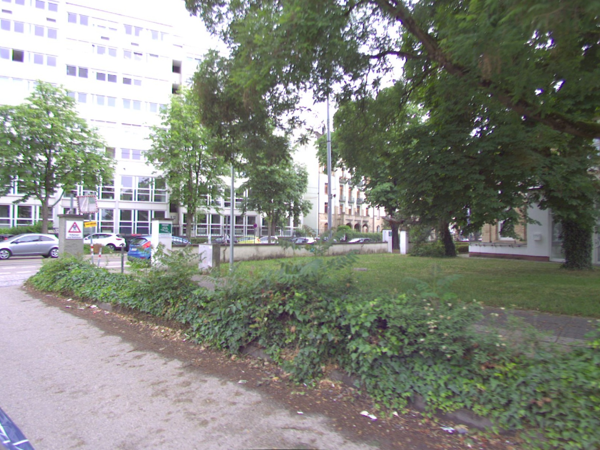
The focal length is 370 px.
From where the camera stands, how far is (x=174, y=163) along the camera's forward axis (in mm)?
34463

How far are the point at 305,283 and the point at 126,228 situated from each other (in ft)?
124

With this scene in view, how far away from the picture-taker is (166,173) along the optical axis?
3916 cm

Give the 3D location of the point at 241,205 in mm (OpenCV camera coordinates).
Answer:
(-8383, -2670, 53205)

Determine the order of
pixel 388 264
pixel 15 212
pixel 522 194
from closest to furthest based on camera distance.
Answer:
pixel 522 194, pixel 388 264, pixel 15 212

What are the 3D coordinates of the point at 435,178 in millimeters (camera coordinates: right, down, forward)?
(3943, -1306, 11028)

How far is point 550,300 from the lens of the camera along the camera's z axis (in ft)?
22.5

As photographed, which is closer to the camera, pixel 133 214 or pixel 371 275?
pixel 371 275

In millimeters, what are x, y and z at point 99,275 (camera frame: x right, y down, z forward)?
(-4227, 1037, 7753)

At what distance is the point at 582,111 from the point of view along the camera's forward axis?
6.92 metres

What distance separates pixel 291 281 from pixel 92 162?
930 inches

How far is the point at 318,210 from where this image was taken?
65.4 meters

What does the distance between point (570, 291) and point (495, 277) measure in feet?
8.72

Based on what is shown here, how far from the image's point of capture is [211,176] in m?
40.6

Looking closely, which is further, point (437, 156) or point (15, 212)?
point (15, 212)

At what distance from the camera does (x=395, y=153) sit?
13.2m

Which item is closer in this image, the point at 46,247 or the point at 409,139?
the point at 409,139

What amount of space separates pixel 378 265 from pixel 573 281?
24.3ft

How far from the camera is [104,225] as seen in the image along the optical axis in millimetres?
40634

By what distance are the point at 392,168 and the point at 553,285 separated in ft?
20.1

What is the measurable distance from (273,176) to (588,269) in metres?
15.6

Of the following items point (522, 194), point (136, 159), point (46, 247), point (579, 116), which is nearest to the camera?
point (579, 116)

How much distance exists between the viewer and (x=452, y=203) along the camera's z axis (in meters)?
11.0
